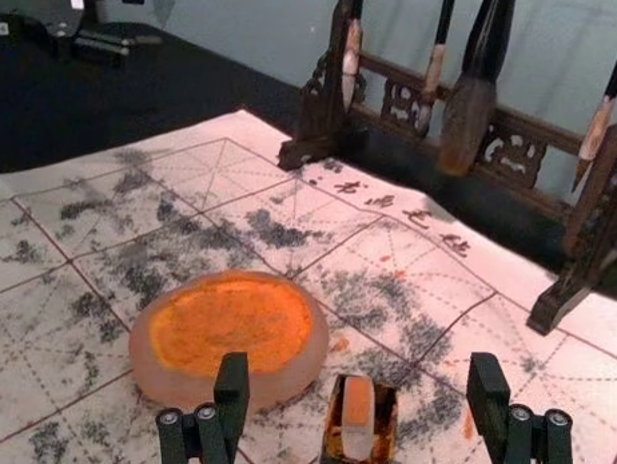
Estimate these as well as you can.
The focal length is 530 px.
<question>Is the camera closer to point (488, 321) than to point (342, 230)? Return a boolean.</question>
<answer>True</answer>
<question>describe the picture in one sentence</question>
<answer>A black two-fingered gripper is over a gridded, ink-smudged calligraphy mat with a round dish of orange pigment, a small orange-and-white block between the fingers, and brushes hanging from a dark carved wooden rack.</answer>
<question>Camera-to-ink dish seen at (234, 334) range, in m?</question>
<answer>0.286</answer>
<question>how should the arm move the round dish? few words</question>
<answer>Keep it level, grip the rim gently</answer>
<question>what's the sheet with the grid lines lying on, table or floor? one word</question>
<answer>Table</answer>
